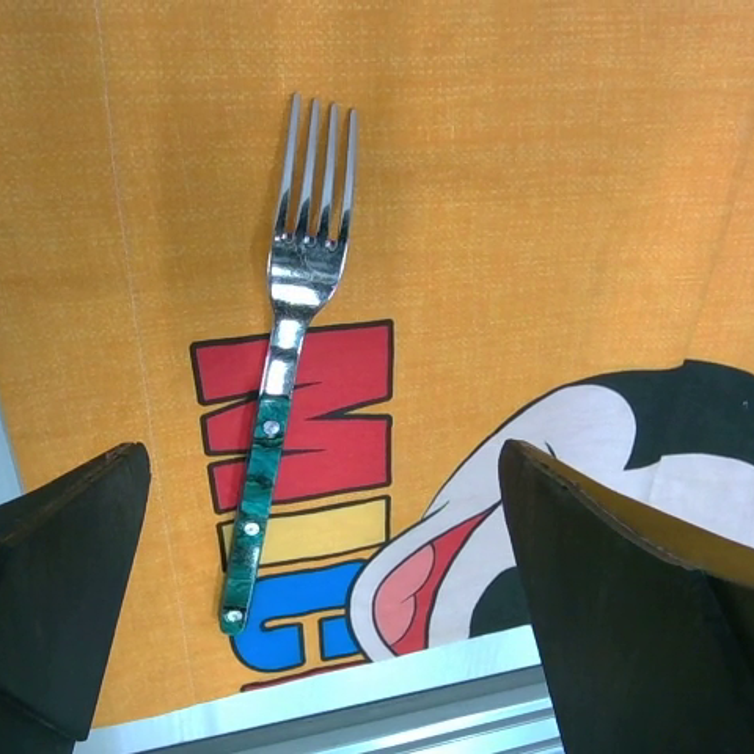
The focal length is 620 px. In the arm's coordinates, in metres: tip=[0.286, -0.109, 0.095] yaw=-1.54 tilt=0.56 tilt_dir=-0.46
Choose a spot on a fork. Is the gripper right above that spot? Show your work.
Fork: at (307, 258)
Spot straight below the gripper: (263, 355)
Gap right in the picture ≈ 0.014 m
Gap up in the picture ≈ 0.036 m
Picture right, in the arm's axes = (cos(yaw), sin(yaw)) = (cos(-1.54), sin(-1.54)) = (0.031, -1.000)
Picture up, in the arm's axes = (-sin(yaw), cos(yaw)) = (1.000, 0.031)
Move = gap right · picture right + gap up · picture up = 0.014 · (0.031, -1.000) + 0.036 · (1.000, 0.031) = (0.036, -0.013) m
New position = tip + move = (0.286, -0.109) + (0.036, -0.013) = (0.322, -0.122) m
Length of the move = √(0.036² + (-0.013)²) = 0.038 m
Lined up (within 0.02 m)? 0.038 ≥ 0.02, so no
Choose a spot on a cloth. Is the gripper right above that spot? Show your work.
Cloth: at (580, 270)
Spot straight below the gripper: (263, 355)
Gap right in the picture ≈ 0.128 m
Gap up in the picture ≈ 0.022 m
Picture right, in the arm's axes = (cos(yaw), sin(yaw)) = (cos(-1.54), sin(-1.54)) = (0.031, -1.000)
Picture up, in the arm's axes = (-sin(yaw), cos(yaw)) = (1.000, 0.031)
Move = gap right · picture right + gap up · picture up = 0.128 · (0.031, -1.000) + 0.022 · (1.000, 0.031) = (0.026, -0.127) m
New position = tip + move = (0.286, -0.109) + (0.026, -0.127) = (0.312, -0.236) m
Length of the move = √(0.026² + (-0.127)²) = 0.130 m
Lined up (within 0.02 m)? 0.130 ≥ 0.02, so no
